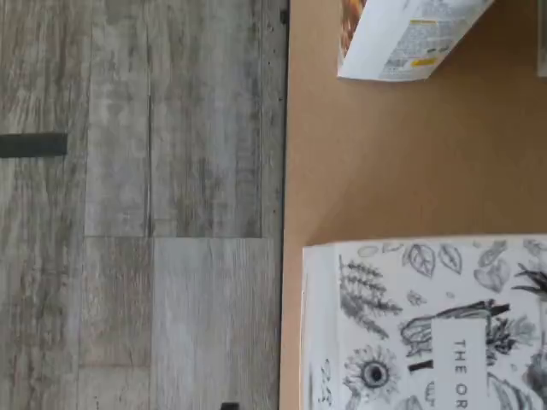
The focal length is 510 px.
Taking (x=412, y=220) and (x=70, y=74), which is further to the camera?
(x=70, y=74)

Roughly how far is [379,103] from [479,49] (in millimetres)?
73

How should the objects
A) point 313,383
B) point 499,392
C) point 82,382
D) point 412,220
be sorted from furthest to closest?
1. point 82,382
2. point 412,220
3. point 313,383
4. point 499,392

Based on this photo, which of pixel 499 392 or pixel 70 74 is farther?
pixel 70 74

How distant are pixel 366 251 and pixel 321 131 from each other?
198 mm

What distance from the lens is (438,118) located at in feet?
1.078

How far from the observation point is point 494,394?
13.3 cm

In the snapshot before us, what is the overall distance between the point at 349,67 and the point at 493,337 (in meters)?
0.211

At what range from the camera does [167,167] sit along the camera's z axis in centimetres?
40.1

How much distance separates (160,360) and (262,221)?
5.10 inches

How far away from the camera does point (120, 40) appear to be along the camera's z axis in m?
0.409

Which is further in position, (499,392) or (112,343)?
(112,343)

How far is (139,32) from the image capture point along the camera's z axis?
0.410 meters

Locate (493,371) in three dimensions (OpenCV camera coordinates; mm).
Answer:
(55, 41, 134)

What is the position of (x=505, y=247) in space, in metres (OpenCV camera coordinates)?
(0.060, 0.009, 0.139)

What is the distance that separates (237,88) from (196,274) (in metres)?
0.149

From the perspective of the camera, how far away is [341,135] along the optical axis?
32.8 centimetres

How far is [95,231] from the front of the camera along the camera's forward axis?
0.395 m

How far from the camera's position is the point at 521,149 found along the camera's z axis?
0.328 meters

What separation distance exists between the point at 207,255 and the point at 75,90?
16.5cm

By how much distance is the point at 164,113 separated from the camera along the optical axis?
15.92 inches

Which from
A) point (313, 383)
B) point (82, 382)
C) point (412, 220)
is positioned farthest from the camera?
point (82, 382)

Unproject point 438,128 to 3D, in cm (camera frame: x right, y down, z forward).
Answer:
(10.0, -5.4, 32.8)
